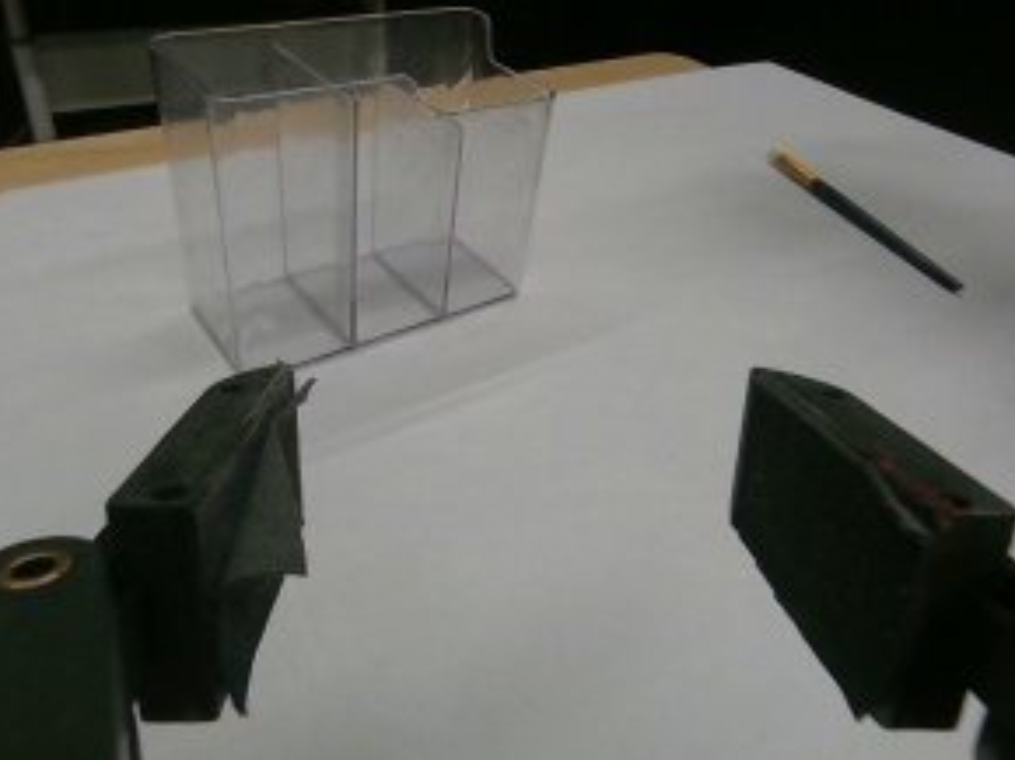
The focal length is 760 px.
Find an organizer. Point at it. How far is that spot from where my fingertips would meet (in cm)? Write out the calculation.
Where the fingertips would meet: at (510, 436), depth ≈ 11.4 cm
Organizer: at (355, 131), depth ≈ 23.2 cm
Ahead = object depth - fingertip depth = 23.2 - 11.4 = 11.8 cm
Right of the fingertips ≈ -3.7 cm
Down from the fingertips ≈ -8.5 cm
Total distance = sqrt(ahead^2 + right^2 + down^2) = sqrt(11.8^2 + (-3.7)^2 + (-8.5)^2) = 15.0 cm
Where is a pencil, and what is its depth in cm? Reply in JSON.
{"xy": [785, 166], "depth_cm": 45.6}
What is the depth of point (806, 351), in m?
0.316
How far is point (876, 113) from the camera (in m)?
0.565
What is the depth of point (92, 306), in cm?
29.8
